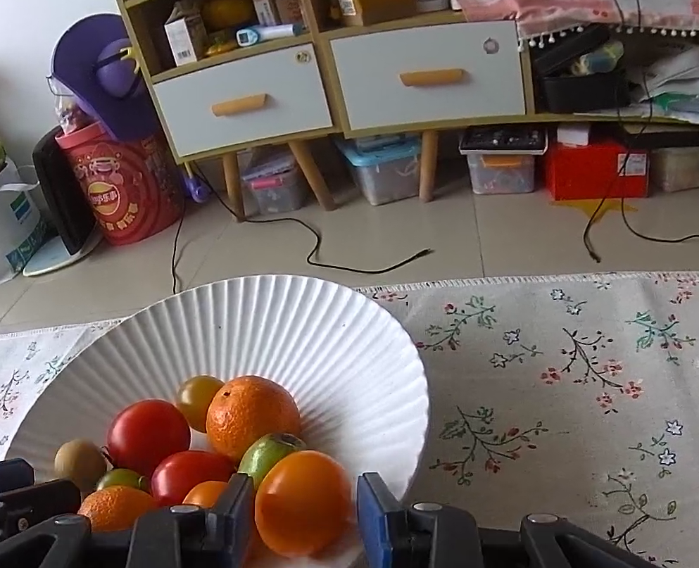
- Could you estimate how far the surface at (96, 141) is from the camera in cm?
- The depth is 113.4cm.
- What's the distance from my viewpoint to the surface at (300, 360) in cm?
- That's 25.5cm.
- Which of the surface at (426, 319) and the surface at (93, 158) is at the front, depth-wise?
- It's the surface at (426, 319).
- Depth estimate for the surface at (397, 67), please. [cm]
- Looks like 94.4cm.
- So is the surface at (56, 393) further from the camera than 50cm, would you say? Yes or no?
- no
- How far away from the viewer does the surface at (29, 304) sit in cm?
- Looks like 116.9cm.
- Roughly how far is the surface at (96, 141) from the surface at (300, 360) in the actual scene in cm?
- ~112.4cm
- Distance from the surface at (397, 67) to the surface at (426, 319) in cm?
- Looks like 78.4cm.
